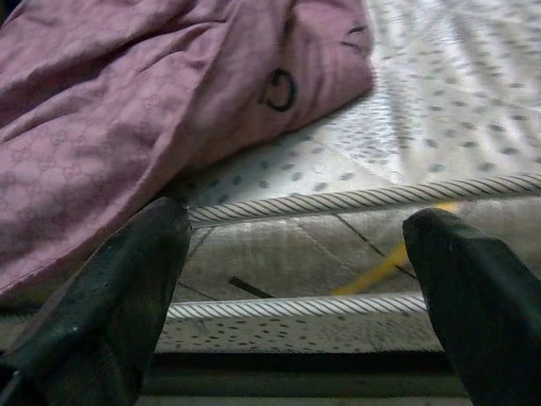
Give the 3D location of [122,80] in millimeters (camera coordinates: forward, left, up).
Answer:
(205, 89, 72)

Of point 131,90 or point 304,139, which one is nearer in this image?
point 131,90

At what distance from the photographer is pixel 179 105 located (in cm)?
16.9

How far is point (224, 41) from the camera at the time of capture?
0.568 ft

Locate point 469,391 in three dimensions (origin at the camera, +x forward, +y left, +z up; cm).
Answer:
(7.1, -4.1, -3.9)

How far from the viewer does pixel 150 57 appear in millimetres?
211

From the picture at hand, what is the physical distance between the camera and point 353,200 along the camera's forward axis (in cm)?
18.1

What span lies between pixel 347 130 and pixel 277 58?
6.1cm

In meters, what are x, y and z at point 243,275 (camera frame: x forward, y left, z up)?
(0.203, 0.016, -0.044)

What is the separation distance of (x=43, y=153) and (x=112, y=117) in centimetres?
3.9

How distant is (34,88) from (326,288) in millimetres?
227

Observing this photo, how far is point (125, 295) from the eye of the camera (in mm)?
62

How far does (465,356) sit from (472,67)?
0.733 ft

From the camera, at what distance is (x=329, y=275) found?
0.640 ft

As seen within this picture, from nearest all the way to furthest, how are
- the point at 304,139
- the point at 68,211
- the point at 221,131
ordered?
the point at 68,211 → the point at 221,131 → the point at 304,139

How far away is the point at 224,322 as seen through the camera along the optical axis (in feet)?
0.751

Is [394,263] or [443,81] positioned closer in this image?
[394,263]

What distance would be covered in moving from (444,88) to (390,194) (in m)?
0.098

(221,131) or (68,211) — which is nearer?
(68,211)

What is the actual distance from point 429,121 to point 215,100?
0.129 metres

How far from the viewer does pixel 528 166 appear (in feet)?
0.577

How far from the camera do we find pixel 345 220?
18.2 centimetres

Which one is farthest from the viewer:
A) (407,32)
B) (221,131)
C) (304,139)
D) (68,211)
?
(407,32)
